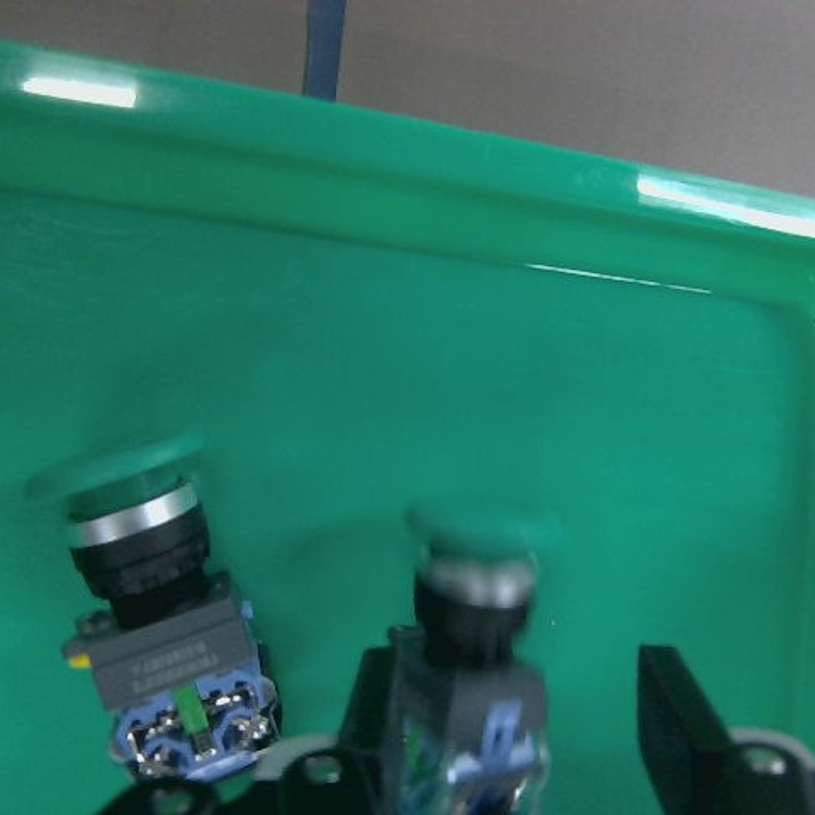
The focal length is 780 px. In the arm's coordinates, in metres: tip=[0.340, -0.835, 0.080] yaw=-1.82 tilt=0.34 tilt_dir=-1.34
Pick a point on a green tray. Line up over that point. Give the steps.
Green tray: at (387, 309)
Where the gripper would land: (494, 675)
Offset right in the picture ≈ -0.015 m
Offset up in the picture ≈ 0.090 m
Picture right, in the arm's axes = (cos(yaw), sin(yaw)) = (cos(-1.82), sin(-1.82)) = (-0.247, -0.969)
Picture up, in the arm's axes = (-sin(yaw), cos(yaw)) = (0.969, -0.247)
Move = offset right × picture right + offset up × picture up = -0.015 × (-0.247, -0.969) + 0.090 × (0.969, -0.247) = (0.091, -0.008) m
New position = tip + move = (0.340, -0.835) + (0.091, -0.008) = (0.431, -0.843) m
Length of the move = √(0.091² + (-0.008)²) = 0.091 m
Lined up before the move (within 0.02 m)? 0.091 ≥ 0.02, so no
